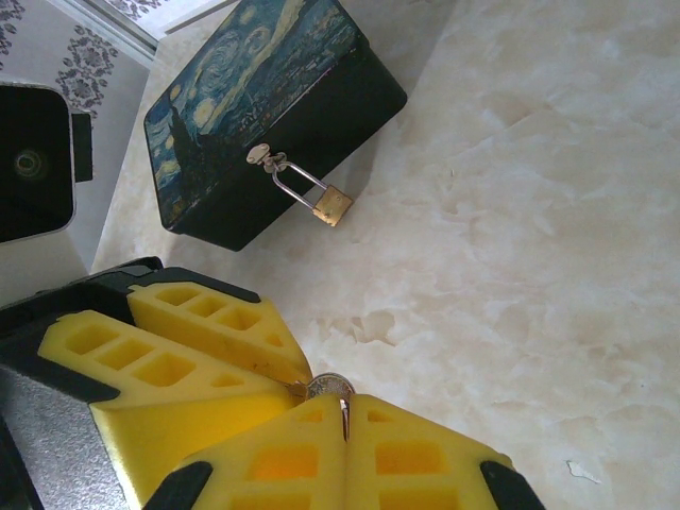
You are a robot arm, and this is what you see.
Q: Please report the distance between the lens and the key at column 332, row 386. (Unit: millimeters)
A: Looks like 95 mm.
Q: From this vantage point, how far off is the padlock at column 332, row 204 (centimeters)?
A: Estimated at 36.6 cm.
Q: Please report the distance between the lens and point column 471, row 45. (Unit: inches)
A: Roughly 13.7 in from the viewpoint.
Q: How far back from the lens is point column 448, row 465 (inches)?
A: That's 2.5 in.
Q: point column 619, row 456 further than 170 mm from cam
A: Yes
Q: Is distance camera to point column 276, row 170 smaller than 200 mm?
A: No
